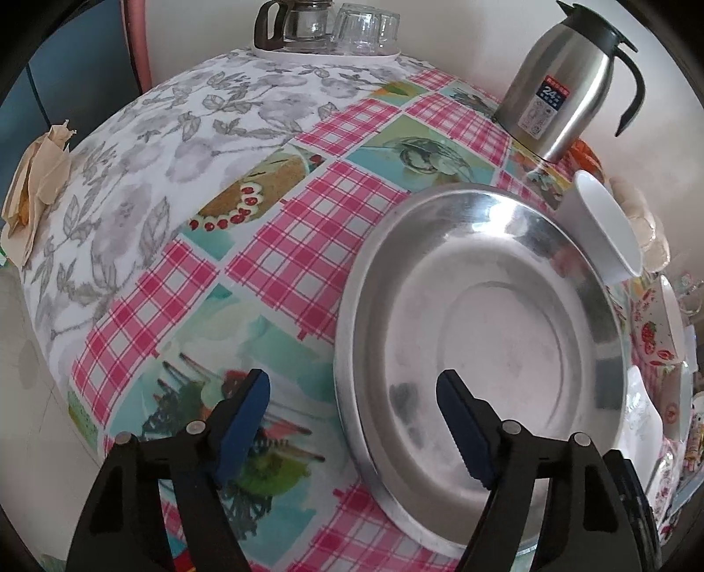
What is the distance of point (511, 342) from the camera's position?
155 mm

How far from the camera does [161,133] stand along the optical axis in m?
0.188

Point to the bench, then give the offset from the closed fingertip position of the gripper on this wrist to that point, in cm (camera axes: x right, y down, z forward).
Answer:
(282, 260), offset (-4.0, -5.9, 2.2)

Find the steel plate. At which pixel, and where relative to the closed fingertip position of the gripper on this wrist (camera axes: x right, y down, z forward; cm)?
(484,335), offset (8.4, -1.4, 2.3)

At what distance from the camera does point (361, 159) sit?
196 mm

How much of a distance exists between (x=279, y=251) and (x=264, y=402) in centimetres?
8.9

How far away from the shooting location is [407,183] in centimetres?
19.3

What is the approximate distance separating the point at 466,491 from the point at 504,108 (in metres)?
0.446

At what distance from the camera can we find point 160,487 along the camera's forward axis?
0.089 m

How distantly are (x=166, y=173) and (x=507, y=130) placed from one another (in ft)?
1.370

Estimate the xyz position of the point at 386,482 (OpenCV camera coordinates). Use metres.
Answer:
(0.014, 0.071, 0.089)

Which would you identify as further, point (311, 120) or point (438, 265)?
point (311, 120)

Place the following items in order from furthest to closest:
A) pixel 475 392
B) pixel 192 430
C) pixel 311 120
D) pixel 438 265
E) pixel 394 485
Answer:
1. pixel 311 120
2. pixel 438 265
3. pixel 475 392
4. pixel 394 485
5. pixel 192 430

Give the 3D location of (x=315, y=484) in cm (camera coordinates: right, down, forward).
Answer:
(-1.7, 8.7, 10.7)

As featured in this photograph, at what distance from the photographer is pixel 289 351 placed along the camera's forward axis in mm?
134

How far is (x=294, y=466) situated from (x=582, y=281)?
0.806 ft

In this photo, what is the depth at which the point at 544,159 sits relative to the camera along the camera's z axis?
0.274 metres

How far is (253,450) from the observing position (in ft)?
0.357

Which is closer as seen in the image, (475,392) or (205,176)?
(475,392)
